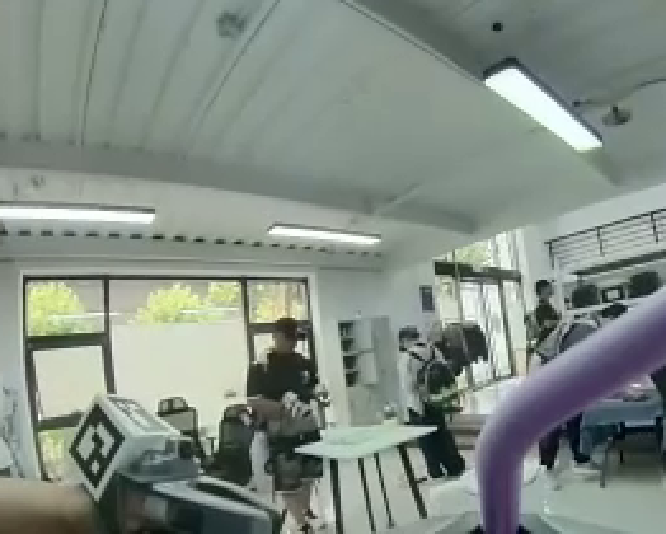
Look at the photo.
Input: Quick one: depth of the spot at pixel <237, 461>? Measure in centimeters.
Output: 383.4 cm
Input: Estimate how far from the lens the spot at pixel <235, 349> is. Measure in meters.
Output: 5.254 m
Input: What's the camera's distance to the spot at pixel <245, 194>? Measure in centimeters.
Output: 341.1 cm
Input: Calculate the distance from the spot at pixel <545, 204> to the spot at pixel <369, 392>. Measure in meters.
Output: 3.261 m
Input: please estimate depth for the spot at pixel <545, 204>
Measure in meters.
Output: 3.846 m
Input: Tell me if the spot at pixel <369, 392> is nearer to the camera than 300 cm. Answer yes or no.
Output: No
